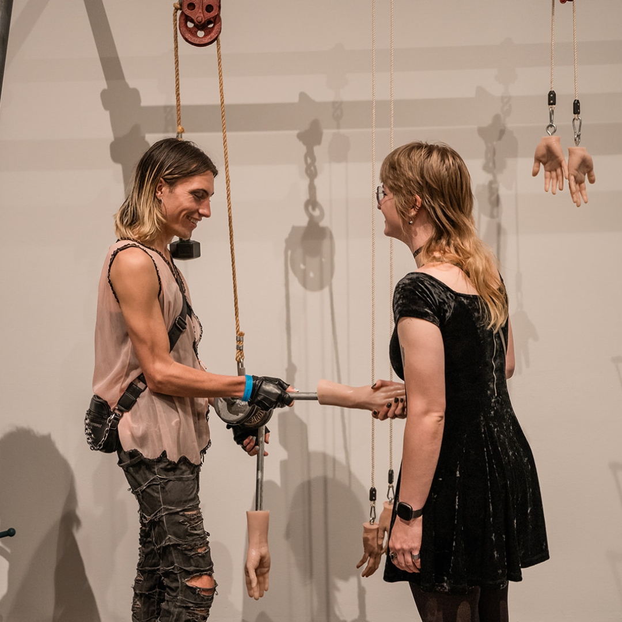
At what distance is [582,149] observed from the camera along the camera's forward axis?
2475 mm

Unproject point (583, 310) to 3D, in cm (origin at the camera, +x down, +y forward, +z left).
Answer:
(0, 293, -110)

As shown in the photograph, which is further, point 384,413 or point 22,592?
point 22,592

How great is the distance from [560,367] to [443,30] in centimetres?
143

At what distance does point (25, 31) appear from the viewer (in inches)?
117

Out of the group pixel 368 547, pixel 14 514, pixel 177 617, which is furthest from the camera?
pixel 14 514

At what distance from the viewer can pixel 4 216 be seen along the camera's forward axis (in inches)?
118

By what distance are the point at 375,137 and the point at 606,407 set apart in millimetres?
1440

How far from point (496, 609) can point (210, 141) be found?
202 cm

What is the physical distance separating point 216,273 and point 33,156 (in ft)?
2.95

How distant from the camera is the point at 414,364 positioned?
5.44ft

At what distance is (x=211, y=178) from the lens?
7.16 ft

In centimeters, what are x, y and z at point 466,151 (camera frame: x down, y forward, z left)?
(-64, 290, -62)

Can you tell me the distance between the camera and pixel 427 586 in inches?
67.9

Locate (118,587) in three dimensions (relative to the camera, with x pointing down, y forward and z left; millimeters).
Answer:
(1160, 3039, 809)

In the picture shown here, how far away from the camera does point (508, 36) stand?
9.47 feet

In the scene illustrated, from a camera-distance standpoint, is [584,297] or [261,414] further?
[584,297]

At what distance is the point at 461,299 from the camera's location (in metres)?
1.71

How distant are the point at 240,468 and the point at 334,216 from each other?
3.65 ft

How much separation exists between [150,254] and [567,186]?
1805 millimetres

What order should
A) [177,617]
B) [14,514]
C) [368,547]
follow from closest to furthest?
[177,617] < [368,547] < [14,514]

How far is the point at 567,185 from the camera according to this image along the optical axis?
2.96 metres

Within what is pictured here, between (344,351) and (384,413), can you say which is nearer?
(384,413)
